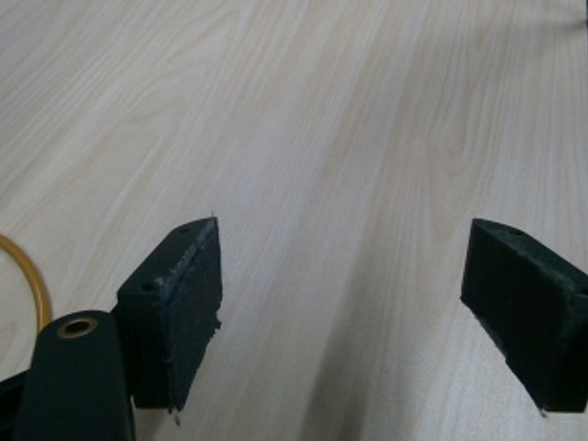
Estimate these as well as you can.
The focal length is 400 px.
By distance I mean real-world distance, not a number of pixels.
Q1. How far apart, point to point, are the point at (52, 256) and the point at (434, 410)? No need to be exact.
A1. roughly 7 inches

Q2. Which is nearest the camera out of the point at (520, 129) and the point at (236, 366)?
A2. The point at (236, 366) is closer.

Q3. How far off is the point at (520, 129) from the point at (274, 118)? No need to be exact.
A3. They're about 5 inches apart.

